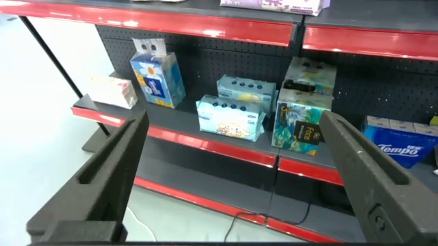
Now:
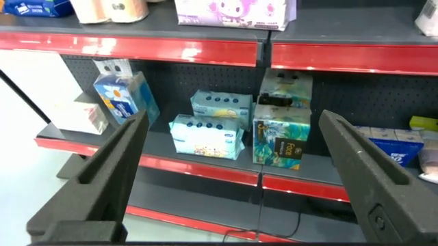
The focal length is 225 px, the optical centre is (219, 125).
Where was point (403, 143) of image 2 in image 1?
[421, 136]
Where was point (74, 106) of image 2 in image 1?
[109, 80]
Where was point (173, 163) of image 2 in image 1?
[196, 139]
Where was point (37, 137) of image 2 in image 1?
[74, 106]
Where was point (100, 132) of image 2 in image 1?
[130, 107]
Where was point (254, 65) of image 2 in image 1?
[286, 45]
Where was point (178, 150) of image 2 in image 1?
[201, 128]
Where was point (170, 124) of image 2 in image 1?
[197, 102]
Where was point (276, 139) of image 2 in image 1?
[297, 122]
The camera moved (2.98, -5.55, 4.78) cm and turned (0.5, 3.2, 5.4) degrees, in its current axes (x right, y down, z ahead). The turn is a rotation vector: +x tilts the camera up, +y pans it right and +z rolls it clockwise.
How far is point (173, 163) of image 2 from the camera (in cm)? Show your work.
In image 1: (196, 139)
Lens distortion: small
With the camera's turn undone = (196, 139) rotated by (-0.5, -3.2, -5.4) degrees = (185, 144)
Disparity in y = 144 - 163 = -19 px
Pixels from centre = 144 - 125 = 19 px
Depth = (focal length * move down - pixels from centre * move ahead) / disparity = (225 * (-5.55) - 19 * 4.78) / (-19) = (-1248.75 - 90.82) / (-19) = -1339.57 / (-19) = 70.5 cm
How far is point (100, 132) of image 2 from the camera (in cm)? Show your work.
In image 1: (130, 107)
Lens distortion: small
With the camera's turn undone = (130, 107) rotated by (-0.5, -3.2, -5.4) degrees = (114, 118)
Disparity in x = 114 - 100 = 14 px
Pixels from centre = 114 - 219 = -105 px
Depth = (focal length * move right - pixels from centre * move ahead) / disparity = (225 * 2.98 - (-105) * 4.78) / 14 = (670.5 - (-501.9)) / 14 = 1172.4 / 14 = 83.7 cm
